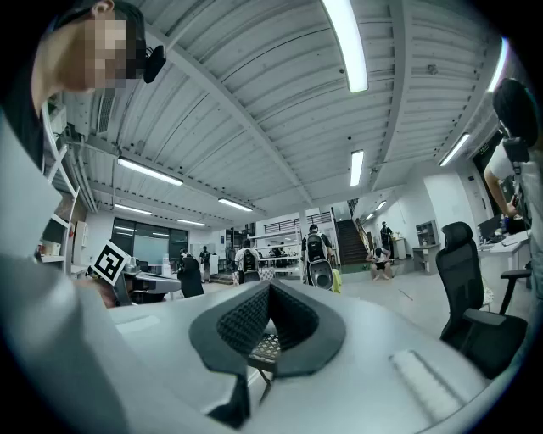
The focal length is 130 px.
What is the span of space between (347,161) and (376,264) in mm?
3026

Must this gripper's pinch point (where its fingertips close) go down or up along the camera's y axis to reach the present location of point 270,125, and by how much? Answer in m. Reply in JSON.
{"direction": "up", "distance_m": 1.388}

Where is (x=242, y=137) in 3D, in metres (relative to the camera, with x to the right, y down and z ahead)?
(-0.445, -1.246, 1.783)

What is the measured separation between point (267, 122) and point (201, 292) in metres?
2.432

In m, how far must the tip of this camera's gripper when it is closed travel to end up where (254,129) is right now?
1.821

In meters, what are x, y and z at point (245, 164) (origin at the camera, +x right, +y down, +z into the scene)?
(-0.501, -1.049, 2.415)

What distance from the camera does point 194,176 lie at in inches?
99.16

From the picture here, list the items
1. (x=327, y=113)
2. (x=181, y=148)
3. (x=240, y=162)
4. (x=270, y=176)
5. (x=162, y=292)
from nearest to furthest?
(x=162, y=292)
(x=327, y=113)
(x=181, y=148)
(x=240, y=162)
(x=270, y=176)

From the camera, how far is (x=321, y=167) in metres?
2.632

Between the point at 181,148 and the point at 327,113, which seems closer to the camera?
the point at 327,113

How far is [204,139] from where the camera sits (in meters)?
1.685

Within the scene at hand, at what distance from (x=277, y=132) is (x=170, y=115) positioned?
156.1 cm

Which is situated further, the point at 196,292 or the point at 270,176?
the point at 270,176

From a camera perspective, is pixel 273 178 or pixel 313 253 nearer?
pixel 313 253

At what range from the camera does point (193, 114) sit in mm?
1258

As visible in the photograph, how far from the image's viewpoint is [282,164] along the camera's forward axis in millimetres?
2213

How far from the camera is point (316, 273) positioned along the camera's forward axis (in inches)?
71.02

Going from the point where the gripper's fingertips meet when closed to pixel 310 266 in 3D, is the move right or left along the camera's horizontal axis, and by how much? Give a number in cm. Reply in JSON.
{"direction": "right", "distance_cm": 63.3}

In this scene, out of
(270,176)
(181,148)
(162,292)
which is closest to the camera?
(162,292)

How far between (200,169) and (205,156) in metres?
0.451

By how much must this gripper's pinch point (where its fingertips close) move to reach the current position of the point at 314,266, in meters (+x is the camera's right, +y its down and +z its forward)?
(0.684, 0.713, 1.758)

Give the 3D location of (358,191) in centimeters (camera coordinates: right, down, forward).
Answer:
(284.3, -85.7, 363.9)

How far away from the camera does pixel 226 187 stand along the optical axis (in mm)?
3154

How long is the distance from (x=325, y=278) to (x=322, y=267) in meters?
0.171

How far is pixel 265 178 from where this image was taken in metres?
2.955

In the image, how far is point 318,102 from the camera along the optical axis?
1271mm

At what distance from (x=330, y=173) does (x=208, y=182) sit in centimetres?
294.4
